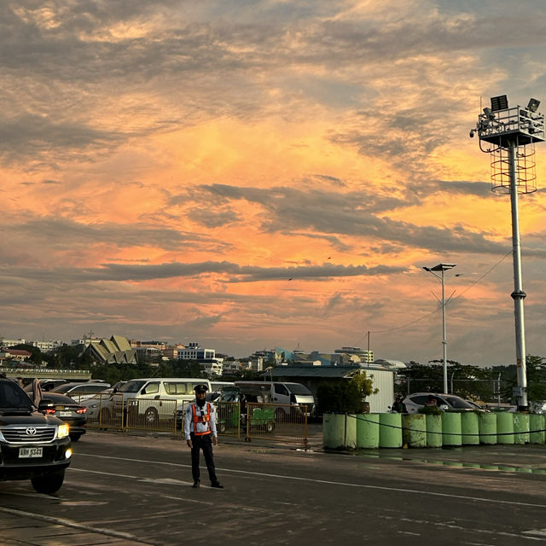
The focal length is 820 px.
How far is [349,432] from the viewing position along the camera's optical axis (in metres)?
23.8

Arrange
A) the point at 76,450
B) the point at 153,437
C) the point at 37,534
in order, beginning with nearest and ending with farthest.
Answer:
the point at 37,534, the point at 76,450, the point at 153,437

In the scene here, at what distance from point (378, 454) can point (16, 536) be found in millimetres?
15298

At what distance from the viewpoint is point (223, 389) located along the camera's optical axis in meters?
33.8

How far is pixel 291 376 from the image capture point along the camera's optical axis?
167 ft

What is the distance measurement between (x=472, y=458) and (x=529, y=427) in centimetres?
933

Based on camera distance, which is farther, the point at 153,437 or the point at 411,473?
the point at 153,437

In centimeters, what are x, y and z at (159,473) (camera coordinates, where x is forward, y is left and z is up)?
(1661, 231, -406)

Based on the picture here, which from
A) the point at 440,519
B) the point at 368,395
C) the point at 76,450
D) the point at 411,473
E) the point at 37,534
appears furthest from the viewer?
the point at 368,395

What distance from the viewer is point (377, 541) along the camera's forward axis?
9586 millimetres

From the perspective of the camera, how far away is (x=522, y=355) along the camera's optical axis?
44.7 meters

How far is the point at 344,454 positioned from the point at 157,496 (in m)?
10.8

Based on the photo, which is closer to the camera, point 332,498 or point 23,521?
point 23,521

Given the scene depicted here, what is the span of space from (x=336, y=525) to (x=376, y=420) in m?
14.2

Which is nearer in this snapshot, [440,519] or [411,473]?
[440,519]

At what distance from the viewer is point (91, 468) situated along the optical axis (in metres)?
17.0

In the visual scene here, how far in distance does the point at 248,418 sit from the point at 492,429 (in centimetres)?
878

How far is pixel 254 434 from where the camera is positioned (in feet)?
90.4

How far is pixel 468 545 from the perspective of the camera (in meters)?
9.38

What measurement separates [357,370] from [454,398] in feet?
38.8

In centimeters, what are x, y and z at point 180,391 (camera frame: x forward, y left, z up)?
(3484, 394, -503)

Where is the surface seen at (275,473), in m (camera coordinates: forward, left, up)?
(16.83, -0.06, -4.13)

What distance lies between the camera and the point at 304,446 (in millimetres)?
24750
